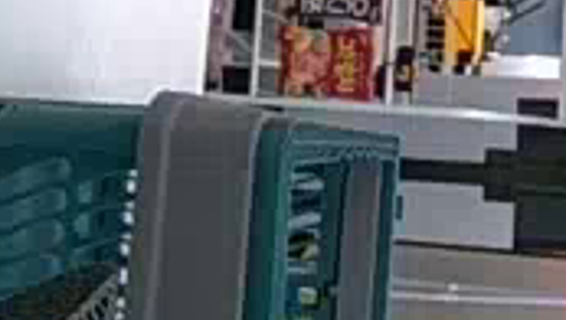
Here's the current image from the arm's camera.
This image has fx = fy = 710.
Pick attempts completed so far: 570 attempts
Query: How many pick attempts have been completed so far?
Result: 570 attempts
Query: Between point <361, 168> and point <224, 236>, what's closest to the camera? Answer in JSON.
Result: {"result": "point <224, 236>"}
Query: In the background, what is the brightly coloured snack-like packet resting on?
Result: a white shelf
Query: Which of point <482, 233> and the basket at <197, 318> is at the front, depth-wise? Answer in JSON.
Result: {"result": "basket at <197, 318>"}
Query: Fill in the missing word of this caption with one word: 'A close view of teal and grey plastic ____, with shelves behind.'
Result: baskets
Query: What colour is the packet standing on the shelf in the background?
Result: mostly red
